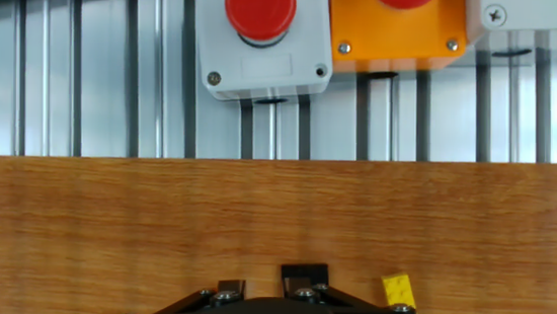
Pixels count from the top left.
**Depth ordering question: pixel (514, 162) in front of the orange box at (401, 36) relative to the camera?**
Nope

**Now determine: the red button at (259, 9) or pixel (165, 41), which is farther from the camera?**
That's pixel (165, 41).

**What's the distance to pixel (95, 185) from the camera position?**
About 31.7 centimetres.

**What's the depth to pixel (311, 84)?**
About 25.4 centimetres.

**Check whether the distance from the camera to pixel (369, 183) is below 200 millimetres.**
Nope

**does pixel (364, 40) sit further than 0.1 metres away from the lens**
Yep

